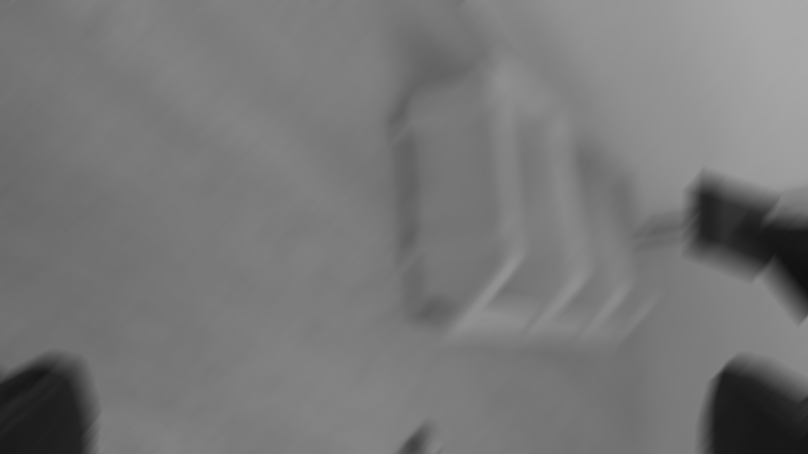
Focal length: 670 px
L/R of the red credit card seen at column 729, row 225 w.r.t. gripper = right
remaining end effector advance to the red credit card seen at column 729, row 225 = 33.6 centimeters
